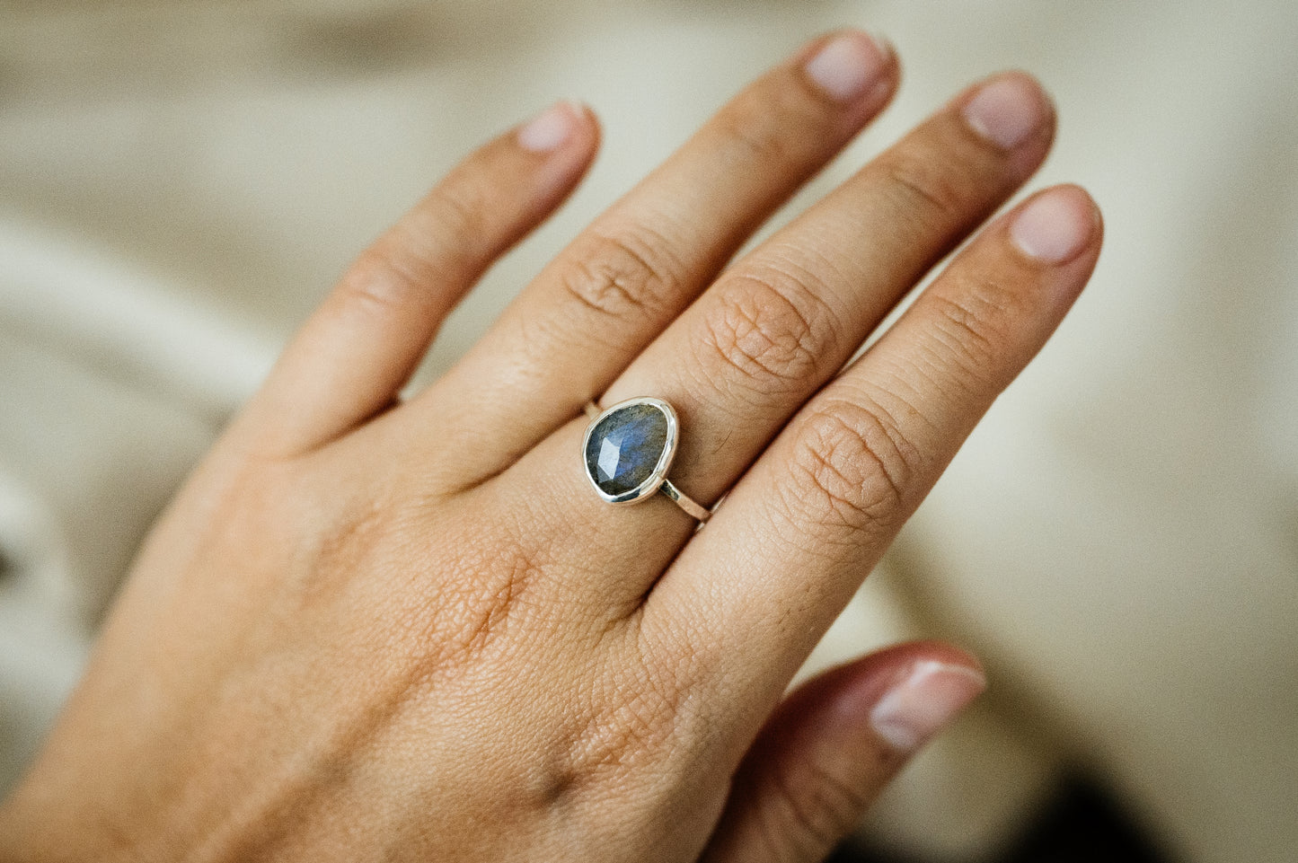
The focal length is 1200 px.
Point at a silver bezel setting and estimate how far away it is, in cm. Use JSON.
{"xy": [658, 467], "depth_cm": 13.9}
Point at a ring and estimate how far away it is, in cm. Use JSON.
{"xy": [633, 453], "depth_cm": 14.0}
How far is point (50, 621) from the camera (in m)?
0.19
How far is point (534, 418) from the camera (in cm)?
15.6
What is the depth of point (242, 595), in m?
0.16
